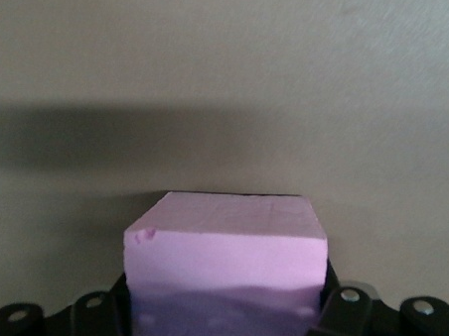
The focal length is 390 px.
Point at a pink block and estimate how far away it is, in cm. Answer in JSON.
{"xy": [226, 269], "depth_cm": 11.5}
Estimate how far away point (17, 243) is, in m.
0.18
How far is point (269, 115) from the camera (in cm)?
17.2
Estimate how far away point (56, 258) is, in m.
0.18
